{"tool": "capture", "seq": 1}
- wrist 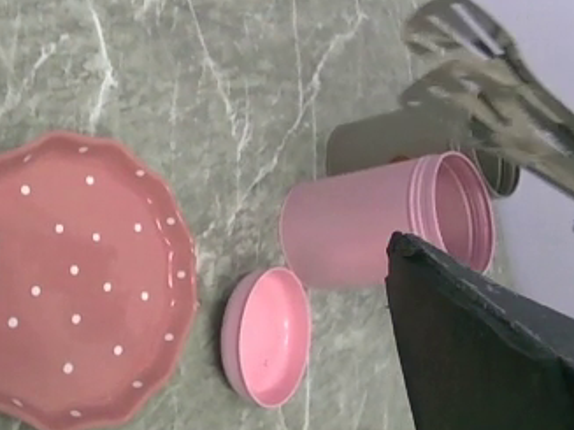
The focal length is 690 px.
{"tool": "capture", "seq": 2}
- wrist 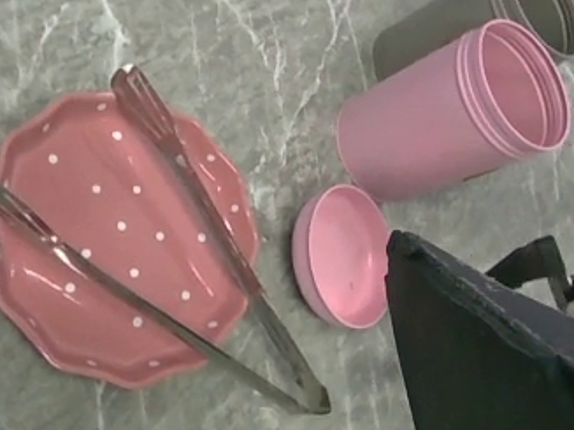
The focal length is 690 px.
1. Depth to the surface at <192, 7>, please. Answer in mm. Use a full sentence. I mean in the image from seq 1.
Measured from the camera, the surface at <192, 7> is 587 millimetres away.
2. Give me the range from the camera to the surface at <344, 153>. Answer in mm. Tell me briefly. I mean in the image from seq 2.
The surface at <344, 153> sits 608 millimetres from the camera.
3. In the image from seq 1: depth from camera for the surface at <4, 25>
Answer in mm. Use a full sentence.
The z-distance from the camera to the surface at <4, 25> is 446 millimetres.
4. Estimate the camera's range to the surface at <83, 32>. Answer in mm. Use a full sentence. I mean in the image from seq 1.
The camera is separated from the surface at <83, 32> by 496 millimetres.
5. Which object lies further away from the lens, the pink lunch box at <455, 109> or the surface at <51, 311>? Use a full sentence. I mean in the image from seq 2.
Between the pink lunch box at <455, 109> and the surface at <51, 311>, the greater distance from the camera belongs to the pink lunch box at <455, 109>.
